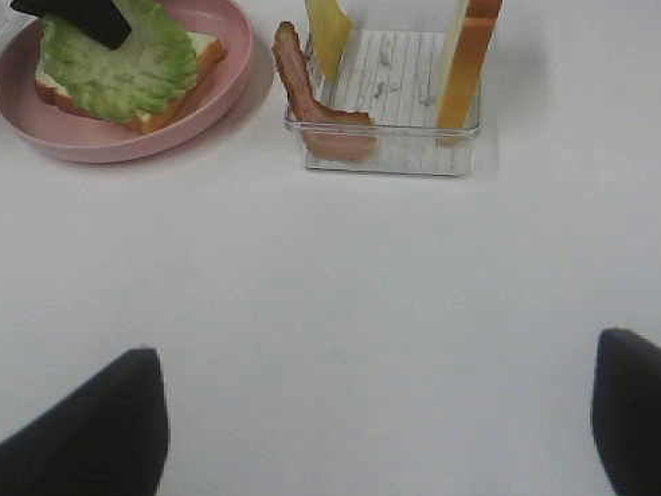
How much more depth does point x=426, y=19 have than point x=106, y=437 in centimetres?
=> 47.0
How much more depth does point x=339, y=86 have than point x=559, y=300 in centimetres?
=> 13.9
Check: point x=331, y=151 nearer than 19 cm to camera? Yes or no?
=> no
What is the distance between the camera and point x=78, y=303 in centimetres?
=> 43.7
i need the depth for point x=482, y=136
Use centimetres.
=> 49.3
